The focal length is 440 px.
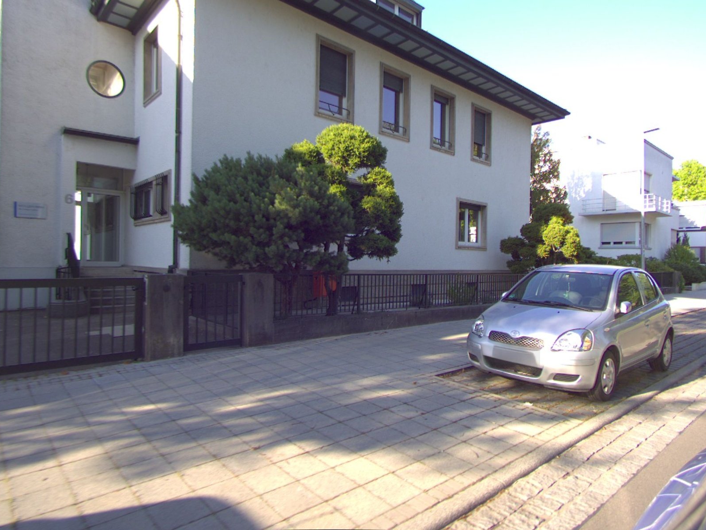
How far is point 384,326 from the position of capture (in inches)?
346

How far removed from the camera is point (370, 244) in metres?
8.15

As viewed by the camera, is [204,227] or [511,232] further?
[511,232]

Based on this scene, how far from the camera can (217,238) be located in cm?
710

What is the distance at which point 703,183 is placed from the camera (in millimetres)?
56709

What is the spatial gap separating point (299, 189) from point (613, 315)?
4713 millimetres

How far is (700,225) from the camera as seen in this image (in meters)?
44.5

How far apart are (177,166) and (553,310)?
7.89 m

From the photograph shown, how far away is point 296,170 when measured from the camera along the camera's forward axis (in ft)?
24.8

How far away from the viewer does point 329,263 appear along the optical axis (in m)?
7.81

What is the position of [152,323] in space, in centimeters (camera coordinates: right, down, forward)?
(-270, 75, 577)

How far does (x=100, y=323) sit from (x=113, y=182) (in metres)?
5.79

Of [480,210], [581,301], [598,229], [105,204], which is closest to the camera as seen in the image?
[581,301]

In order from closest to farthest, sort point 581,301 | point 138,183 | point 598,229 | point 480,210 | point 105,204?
1. point 581,301
2. point 138,183
3. point 105,204
4. point 480,210
5. point 598,229

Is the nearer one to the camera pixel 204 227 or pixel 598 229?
pixel 204 227

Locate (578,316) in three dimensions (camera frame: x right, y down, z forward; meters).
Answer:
(2.57, 0.56, 5.13)

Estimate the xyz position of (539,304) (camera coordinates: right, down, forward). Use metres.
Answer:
(2.37, 0.48, 5.72)

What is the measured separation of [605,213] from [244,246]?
31260 millimetres

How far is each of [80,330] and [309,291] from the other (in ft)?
16.7

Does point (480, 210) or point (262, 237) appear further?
point (480, 210)

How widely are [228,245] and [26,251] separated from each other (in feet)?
22.8

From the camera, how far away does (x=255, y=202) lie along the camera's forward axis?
22.1 feet

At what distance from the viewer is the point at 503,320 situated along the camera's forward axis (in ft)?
18.2
